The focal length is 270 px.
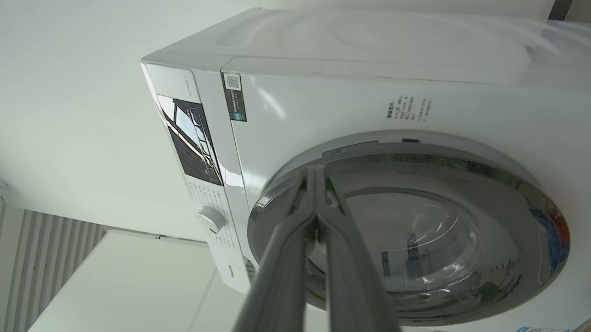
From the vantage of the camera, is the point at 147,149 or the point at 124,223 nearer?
the point at 147,149

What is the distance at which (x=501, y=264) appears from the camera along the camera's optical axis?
15.39 inches

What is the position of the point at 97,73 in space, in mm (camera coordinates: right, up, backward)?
(-783, 368, -1081)

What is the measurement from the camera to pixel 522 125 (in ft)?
0.947

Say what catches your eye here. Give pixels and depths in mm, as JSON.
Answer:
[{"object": "door", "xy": [534, 217], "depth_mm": 310}, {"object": "control knob", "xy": [209, 220], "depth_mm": 524}]

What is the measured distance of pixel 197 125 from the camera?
1.316 ft

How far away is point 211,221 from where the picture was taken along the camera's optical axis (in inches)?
20.65

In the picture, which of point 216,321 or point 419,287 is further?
point 216,321

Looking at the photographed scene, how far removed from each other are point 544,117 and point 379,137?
187 millimetres

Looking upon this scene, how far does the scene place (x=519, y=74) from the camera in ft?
0.971

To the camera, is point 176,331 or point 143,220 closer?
point 176,331

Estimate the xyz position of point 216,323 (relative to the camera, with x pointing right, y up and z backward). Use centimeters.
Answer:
(-37.8, -75.6, -132.1)

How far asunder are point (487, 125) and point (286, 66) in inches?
9.94

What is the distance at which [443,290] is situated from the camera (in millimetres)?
508

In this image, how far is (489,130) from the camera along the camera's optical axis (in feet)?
0.986

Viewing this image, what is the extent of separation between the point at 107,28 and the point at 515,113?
120.9 cm

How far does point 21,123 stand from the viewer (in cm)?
136.2

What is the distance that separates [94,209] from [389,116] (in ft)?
6.495
